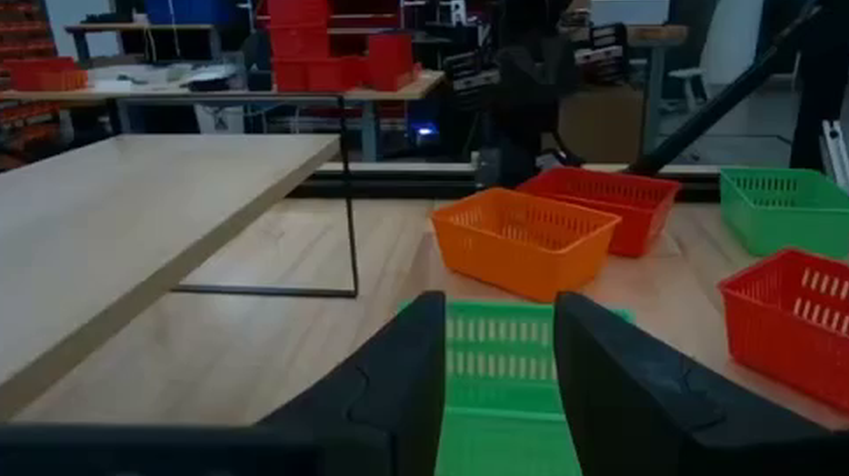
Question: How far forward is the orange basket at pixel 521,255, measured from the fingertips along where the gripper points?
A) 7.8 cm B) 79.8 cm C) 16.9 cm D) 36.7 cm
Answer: D) 36.7 cm

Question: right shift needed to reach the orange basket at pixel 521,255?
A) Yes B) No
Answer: A) Yes

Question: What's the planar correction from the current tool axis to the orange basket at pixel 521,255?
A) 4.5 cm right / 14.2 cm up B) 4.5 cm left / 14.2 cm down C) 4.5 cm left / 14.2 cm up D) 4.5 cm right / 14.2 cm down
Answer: D) 4.5 cm right / 14.2 cm down

